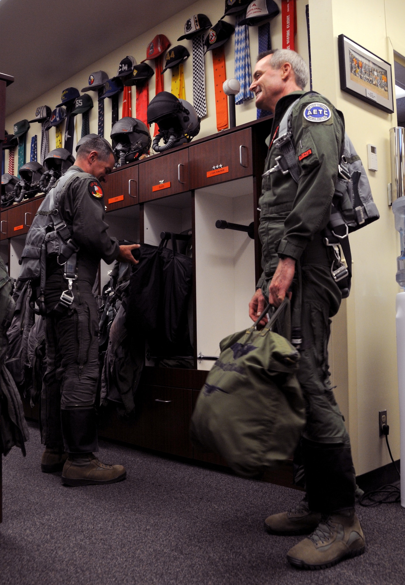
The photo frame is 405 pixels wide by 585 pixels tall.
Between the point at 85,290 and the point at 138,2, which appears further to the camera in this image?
the point at 138,2

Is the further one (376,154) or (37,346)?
(37,346)

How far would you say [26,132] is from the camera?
570 cm

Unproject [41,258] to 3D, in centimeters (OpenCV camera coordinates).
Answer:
(-83, -18, 251)

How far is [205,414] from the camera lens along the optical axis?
1.38 metres

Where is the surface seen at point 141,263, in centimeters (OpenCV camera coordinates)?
(-36, -17, 285)

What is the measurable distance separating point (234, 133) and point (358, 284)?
1031 mm

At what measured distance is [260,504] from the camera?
2.04 meters

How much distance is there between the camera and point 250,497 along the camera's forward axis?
2.12m

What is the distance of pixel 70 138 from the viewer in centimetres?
495

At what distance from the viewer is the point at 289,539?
1.69 m

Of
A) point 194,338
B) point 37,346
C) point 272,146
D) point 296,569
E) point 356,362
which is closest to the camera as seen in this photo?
point 296,569

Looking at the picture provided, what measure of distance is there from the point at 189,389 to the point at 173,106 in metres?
1.76

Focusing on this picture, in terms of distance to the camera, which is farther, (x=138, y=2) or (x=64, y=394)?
(x=138, y=2)

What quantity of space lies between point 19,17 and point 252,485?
403 centimetres

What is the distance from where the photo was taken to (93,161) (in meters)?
2.71

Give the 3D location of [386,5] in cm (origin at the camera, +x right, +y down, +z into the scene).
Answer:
(99, -154, 260)

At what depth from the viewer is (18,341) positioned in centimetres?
349

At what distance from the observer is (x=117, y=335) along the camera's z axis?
2869 millimetres

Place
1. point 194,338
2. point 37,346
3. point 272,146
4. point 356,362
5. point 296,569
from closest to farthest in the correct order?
point 296,569 < point 272,146 < point 356,362 < point 194,338 < point 37,346

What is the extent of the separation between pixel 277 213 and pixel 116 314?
157 centimetres

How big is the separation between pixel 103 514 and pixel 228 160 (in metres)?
1.81

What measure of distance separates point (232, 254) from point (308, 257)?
1.43 m
